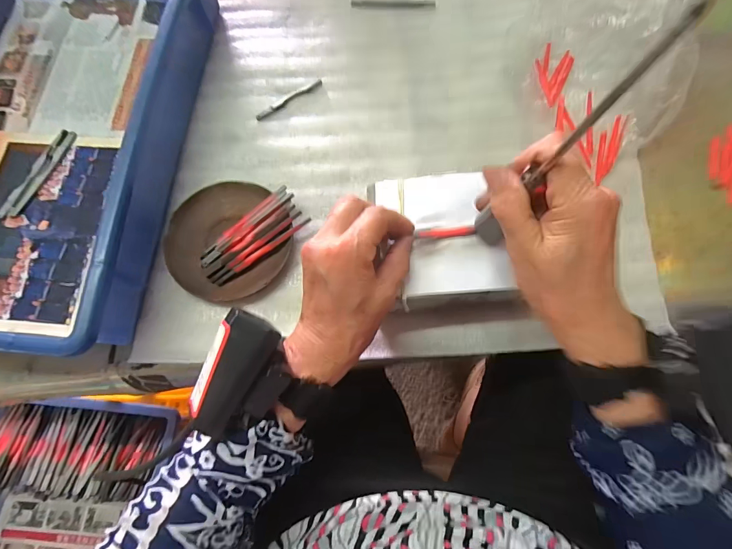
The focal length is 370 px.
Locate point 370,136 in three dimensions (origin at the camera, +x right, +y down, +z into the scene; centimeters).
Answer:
(0.5, -14.2, 38.8)

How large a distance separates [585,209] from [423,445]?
0.743m

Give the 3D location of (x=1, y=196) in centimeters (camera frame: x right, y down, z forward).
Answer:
(-36.3, -7.7, 38.3)

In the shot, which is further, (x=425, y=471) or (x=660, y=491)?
(x=425, y=471)

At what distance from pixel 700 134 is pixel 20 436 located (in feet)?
3.006

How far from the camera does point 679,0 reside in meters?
0.331

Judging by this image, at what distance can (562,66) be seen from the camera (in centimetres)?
39.1

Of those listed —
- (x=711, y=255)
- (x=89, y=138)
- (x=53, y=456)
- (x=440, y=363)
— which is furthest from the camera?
(x=440, y=363)

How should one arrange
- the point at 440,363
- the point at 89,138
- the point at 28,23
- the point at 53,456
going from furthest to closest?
the point at 440,363, the point at 53,456, the point at 28,23, the point at 89,138

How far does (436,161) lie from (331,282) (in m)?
0.200

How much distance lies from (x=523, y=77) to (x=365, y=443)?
0.411 meters

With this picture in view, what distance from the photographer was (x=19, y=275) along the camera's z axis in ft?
1.197

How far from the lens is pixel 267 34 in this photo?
1.434 feet

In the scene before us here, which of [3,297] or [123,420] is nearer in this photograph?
[3,297]

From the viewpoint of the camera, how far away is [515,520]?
0.272 meters

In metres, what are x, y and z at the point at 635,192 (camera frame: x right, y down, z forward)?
(0.262, -0.080, 0.358)

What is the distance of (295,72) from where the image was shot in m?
0.415

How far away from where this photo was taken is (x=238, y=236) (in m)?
0.346

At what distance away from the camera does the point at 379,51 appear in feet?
1.370

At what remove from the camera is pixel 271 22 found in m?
0.443

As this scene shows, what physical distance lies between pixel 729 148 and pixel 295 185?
431 mm

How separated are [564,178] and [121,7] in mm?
538

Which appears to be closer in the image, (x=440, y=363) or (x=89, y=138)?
(x=89, y=138)
